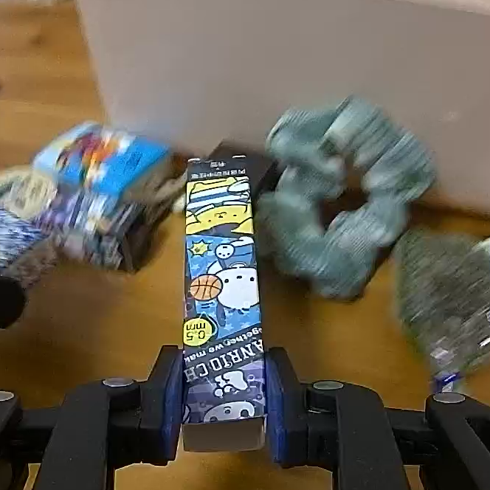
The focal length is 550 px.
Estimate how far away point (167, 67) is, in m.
0.260
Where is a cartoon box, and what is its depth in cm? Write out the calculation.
Pixel: (223, 319)
Edge pixels: (185, 303), (258, 303)
Apparent size = 258 - 185 = 73 px
Physical size ≈ 2.0 cm
Distance = focal length × physical size / apparent size = 550 × 2.0 / 73 = 15.1 cm
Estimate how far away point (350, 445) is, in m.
0.076
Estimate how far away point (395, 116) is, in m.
0.233
